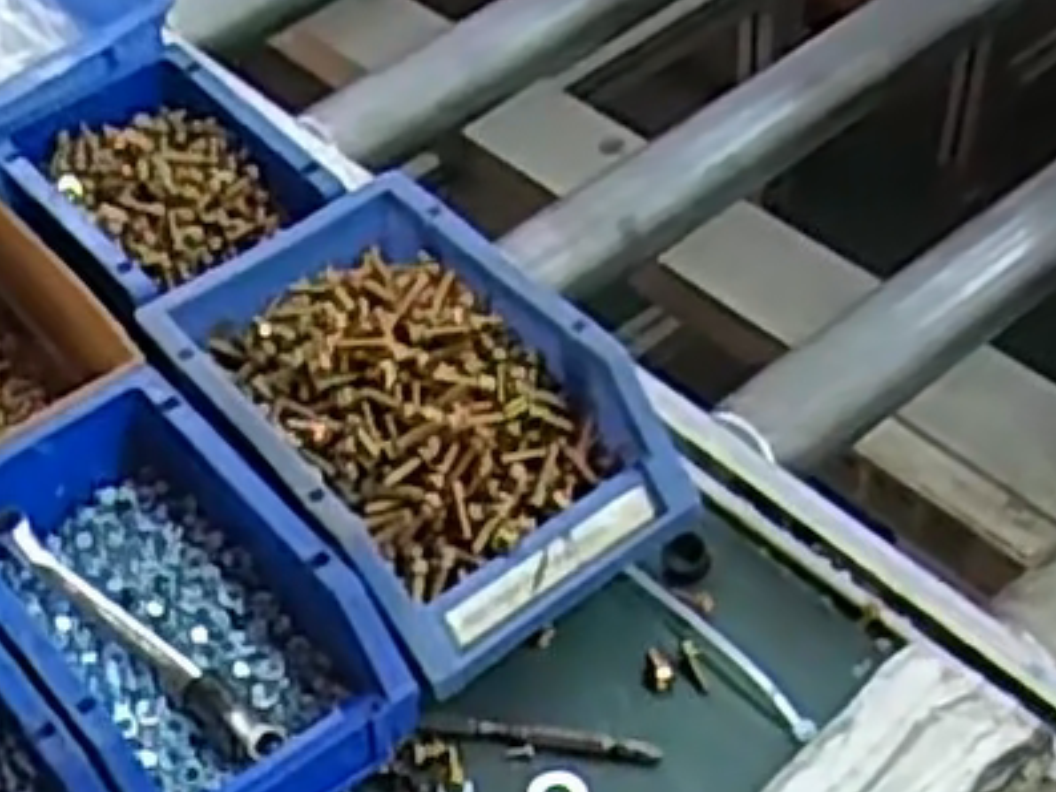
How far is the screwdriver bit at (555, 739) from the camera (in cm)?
56.6
